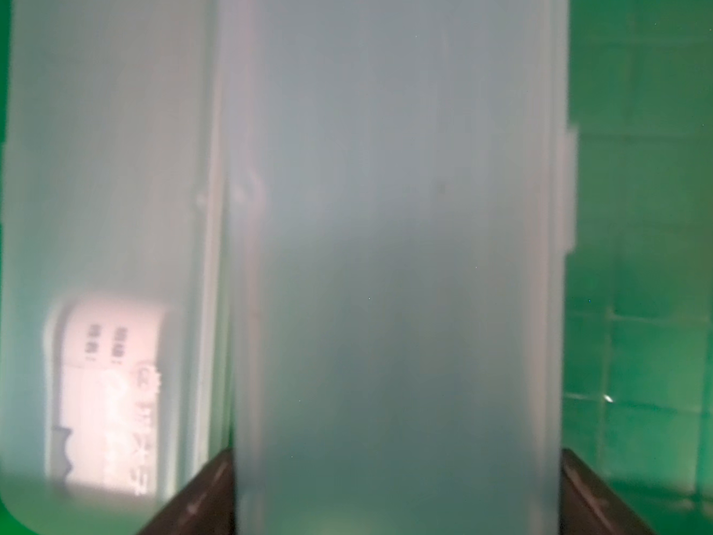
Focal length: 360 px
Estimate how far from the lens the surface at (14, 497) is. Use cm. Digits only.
14.3
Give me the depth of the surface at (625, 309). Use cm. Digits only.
10.5
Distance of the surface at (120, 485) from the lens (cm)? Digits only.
13.2
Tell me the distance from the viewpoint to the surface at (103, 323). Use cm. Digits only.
12.8
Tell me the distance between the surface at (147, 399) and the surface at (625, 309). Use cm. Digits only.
15.6
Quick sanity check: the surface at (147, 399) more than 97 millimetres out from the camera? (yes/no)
yes
